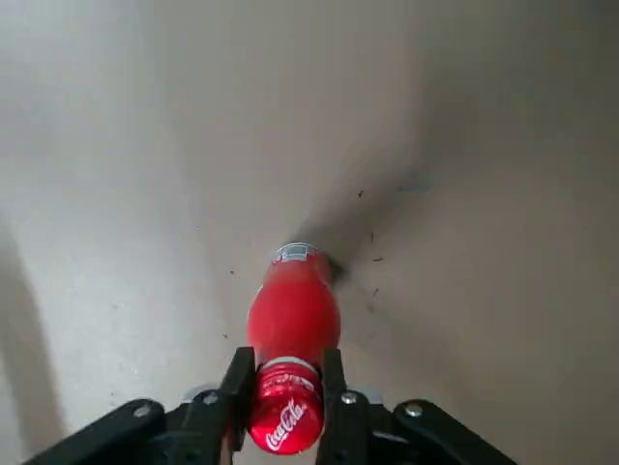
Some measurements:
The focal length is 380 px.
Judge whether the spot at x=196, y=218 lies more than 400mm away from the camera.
No.
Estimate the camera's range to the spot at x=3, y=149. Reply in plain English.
Roughly 290mm.
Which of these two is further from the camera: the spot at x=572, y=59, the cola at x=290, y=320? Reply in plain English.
Looks like the spot at x=572, y=59.
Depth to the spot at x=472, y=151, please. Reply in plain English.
I'd say 296mm.
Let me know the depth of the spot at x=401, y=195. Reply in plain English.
Its depth is about 301mm.
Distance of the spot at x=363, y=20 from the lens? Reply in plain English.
Looks like 277mm.
